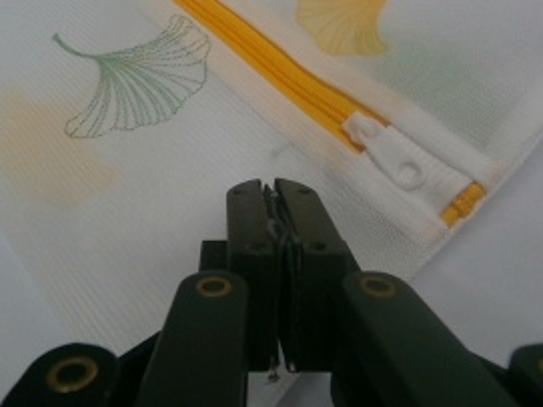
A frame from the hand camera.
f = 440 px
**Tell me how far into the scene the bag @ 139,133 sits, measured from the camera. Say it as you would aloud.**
one hundred thirty-three millimetres

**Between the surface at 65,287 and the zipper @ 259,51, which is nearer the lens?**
the surface at 65,287

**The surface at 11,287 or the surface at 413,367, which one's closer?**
the surface at 413,367

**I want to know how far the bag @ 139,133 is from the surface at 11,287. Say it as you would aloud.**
fifty-nine millimetres

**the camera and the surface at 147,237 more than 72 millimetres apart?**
yes

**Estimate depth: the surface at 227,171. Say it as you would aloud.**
one hundred twenty-six millimetres

